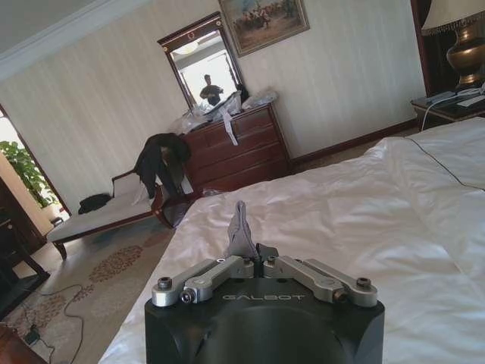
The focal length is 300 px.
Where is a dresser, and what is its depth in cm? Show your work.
Location: (220, 166)
Opposite edges: (185, 168), (282, 138)
Span in pixels = √((282 − 185)² + (168 − 138)²) = 102 px
True span ≈ 113.4 cm
Depth = focal length × true span / span in pixels = 300 × 113.4 / 102 = 333.5 cm
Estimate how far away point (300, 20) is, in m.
3.09
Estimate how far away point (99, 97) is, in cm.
368.0
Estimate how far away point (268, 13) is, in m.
3.09
